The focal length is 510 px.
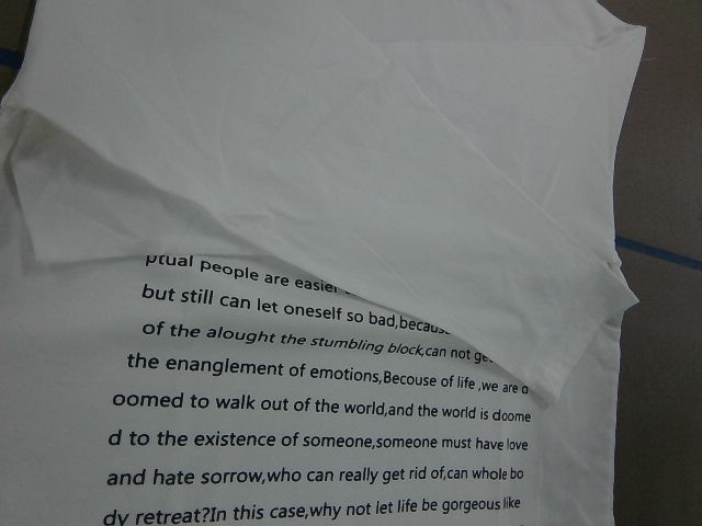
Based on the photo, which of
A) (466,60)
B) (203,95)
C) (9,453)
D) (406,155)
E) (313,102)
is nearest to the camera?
(9,453)

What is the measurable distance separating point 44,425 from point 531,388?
0.35m

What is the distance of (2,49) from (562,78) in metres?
0.45

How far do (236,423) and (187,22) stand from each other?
0.27 meters

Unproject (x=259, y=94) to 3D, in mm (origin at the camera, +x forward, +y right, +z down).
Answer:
(354, -64, -119)

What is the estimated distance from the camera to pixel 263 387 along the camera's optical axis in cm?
33.7

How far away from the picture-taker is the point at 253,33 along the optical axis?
0.36 meters

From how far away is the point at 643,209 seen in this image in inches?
20.14

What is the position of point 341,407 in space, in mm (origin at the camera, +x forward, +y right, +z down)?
(358, -7, 99)

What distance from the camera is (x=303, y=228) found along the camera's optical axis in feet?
1.17

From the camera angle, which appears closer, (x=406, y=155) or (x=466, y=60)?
(x=406, y=155)

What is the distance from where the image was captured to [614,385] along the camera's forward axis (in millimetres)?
471

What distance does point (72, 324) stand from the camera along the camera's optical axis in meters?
0.29

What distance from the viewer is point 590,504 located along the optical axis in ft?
1.46

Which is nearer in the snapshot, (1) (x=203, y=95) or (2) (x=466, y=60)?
(1) (x=203, y=95)

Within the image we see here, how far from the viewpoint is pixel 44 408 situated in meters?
0.28

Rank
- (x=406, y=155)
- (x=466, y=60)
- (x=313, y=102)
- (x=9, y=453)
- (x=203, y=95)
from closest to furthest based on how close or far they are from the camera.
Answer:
(x=9, y=453) < (x=203, y=95) < (x=313, y=102) < (x=406, y=155) < (x=466, y=60)

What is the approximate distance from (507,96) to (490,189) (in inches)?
3.47

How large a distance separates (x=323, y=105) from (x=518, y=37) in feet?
0.70

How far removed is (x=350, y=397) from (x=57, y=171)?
0.23 m

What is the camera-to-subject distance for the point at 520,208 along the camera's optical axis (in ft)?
1.44

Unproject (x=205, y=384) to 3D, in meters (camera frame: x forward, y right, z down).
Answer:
(0.322, -0.092, 0.074)

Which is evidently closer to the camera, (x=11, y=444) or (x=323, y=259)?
(x=11, y=444)
